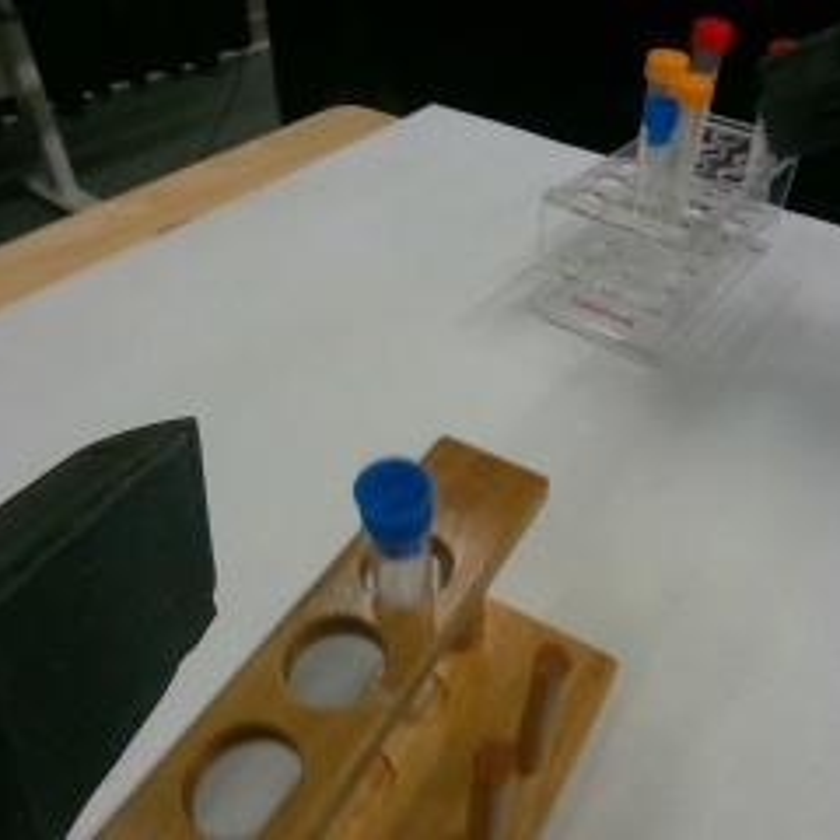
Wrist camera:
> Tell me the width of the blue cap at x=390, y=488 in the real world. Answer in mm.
~14 millimeters
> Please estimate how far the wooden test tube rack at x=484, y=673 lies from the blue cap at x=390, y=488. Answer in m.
~0.109 meters
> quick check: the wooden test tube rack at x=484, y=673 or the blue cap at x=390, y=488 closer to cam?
The blue cap
